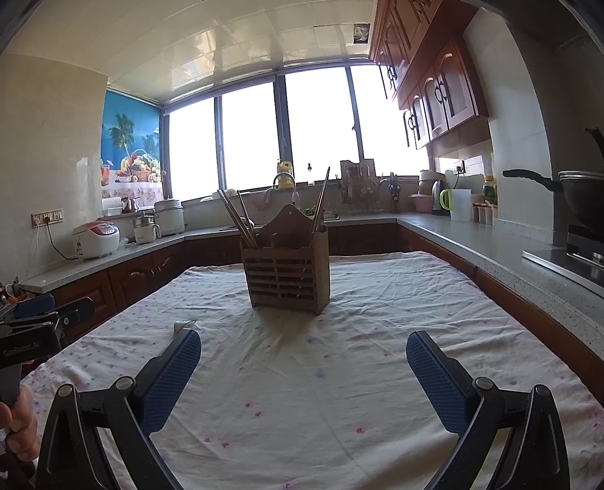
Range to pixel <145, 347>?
12.3 in
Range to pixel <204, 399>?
8.3 in
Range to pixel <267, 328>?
14.5 in
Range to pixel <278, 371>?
10.3 in
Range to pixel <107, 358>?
10.5 in
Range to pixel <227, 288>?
22.7 in
